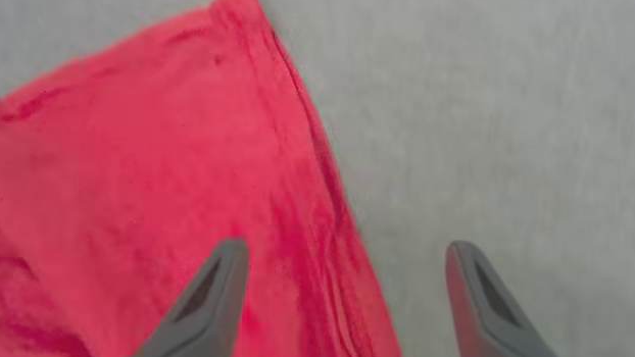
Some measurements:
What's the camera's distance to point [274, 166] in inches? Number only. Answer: 9.0
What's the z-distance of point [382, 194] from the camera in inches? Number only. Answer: 8.8
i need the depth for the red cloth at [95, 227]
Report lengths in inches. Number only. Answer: 8.8
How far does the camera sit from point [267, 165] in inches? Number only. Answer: 9.0
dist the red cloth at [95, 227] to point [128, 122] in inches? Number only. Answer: 2.0
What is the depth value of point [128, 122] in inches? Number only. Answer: 9.5
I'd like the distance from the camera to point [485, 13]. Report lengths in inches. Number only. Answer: 10.1
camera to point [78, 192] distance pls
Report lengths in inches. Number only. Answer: 9.1
